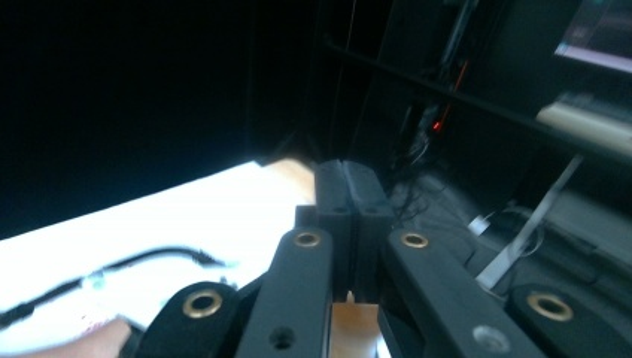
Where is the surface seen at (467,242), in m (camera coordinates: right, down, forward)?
(0.744, 0.312, 1.583)

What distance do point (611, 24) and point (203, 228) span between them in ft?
5.631

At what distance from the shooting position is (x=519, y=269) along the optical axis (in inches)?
59.11

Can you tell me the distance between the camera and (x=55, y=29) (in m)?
0.802

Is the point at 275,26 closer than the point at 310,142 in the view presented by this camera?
Yes

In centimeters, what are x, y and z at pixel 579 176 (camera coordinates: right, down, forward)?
(110.2, -0.8, 134.3)

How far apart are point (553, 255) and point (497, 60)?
1043 mm

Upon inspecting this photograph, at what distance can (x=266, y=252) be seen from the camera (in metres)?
0.449

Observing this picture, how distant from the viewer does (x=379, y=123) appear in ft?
4.948

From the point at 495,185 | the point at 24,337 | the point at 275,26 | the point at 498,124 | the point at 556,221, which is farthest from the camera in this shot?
the point at 495,185

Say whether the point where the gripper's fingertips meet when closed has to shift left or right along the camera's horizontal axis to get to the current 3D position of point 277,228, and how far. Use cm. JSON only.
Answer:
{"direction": "left", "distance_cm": 6.6}

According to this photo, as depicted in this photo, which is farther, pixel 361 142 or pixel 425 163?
pixel 425 163

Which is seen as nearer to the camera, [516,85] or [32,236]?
[32,236]

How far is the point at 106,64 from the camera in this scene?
90.9cm

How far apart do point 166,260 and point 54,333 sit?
12.6 cm

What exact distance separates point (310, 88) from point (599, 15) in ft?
3.987

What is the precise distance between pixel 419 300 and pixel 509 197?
1815 millimetres

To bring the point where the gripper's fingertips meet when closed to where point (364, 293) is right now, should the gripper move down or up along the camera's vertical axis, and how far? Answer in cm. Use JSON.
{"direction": "down", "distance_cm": 2.2}

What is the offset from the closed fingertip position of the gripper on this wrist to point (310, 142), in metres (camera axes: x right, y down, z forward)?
(-0.030, -0.171, 1.359)

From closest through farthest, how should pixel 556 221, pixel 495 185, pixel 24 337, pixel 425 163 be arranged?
pixel 24 337, pixel 556 221, pixel 495 185, pixel 425 163

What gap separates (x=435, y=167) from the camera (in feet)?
6.774

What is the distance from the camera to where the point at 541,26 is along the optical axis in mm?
1497

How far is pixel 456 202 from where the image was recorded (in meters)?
1.861

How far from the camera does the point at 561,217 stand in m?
1.403

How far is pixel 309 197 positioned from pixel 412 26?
108.2 cm

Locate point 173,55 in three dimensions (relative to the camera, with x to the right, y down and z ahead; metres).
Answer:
(-0.451, -0.390, 1.025)

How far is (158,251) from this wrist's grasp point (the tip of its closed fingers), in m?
0.389
